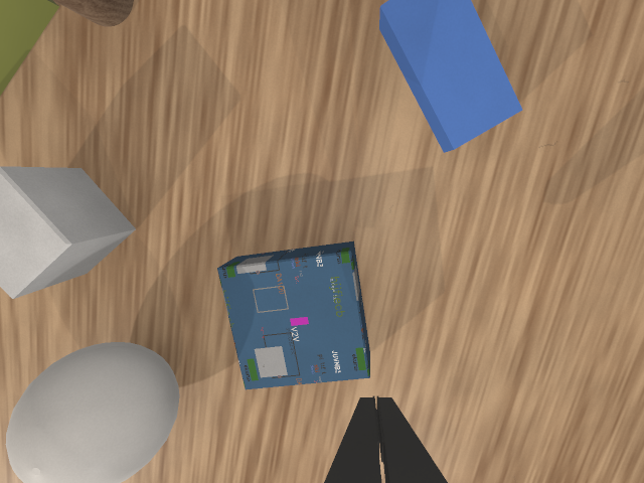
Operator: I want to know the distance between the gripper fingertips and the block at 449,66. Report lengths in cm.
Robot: about 14.1 cm
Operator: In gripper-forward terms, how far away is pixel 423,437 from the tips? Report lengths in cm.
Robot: about 5.0 cm
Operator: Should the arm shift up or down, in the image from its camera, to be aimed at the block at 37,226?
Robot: up
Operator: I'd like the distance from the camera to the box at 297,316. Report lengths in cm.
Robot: about 15.8 cm
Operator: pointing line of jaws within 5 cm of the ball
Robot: no
